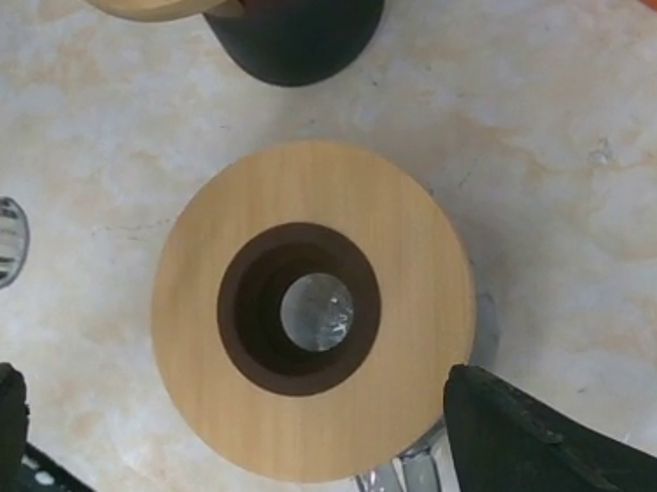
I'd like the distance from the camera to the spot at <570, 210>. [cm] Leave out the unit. 34.6
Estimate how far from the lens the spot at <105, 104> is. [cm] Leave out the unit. 43.5
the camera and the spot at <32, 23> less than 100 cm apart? Yes.
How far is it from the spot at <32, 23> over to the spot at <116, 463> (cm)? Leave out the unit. 27.3
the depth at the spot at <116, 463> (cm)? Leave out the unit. 40.5
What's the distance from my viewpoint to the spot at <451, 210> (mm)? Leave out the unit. 363
